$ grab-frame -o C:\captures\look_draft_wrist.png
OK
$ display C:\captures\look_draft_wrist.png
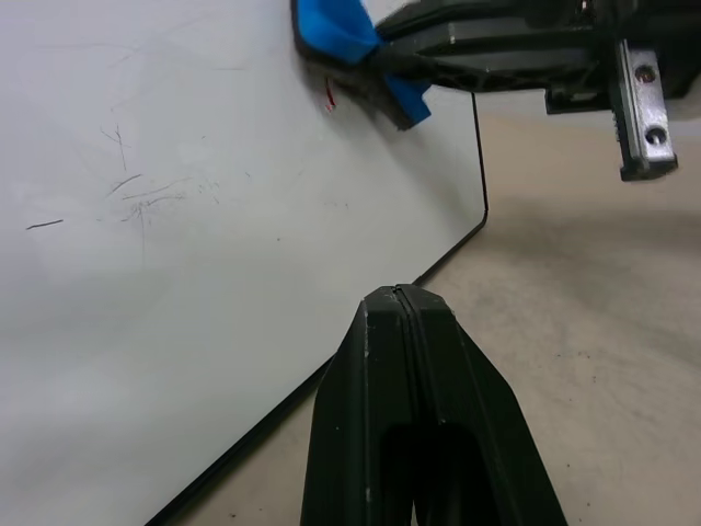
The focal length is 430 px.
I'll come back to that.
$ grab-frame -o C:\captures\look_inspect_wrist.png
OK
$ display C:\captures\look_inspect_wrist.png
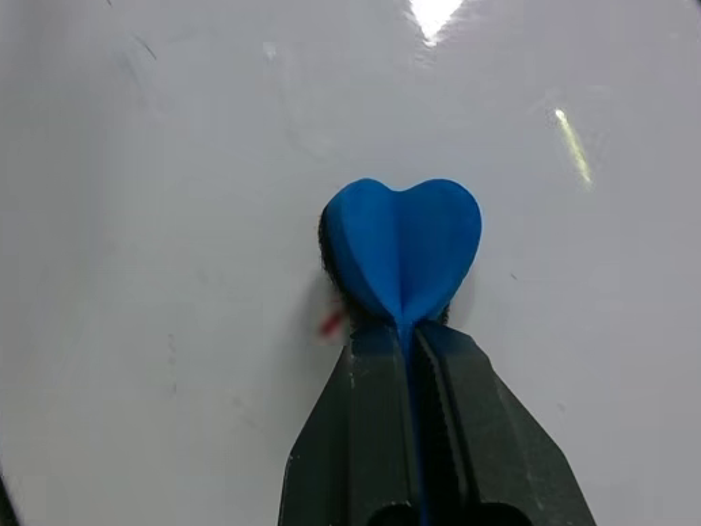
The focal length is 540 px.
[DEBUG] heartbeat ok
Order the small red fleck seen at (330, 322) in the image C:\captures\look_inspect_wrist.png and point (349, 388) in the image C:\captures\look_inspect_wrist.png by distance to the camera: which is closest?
point (349, 388) in the image C:\captures\look_inspect_wrist.png
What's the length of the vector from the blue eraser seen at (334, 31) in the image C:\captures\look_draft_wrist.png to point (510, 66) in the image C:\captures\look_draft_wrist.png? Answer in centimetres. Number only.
6.3
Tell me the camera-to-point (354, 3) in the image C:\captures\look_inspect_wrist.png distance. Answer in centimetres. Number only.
13.9
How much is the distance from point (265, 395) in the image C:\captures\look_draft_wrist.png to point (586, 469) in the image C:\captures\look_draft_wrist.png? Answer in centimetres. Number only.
11.0
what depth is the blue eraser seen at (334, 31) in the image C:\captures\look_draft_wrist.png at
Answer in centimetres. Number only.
14.2
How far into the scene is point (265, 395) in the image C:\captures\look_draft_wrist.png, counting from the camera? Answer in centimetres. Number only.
15.1
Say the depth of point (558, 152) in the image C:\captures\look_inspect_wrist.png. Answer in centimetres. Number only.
13.0
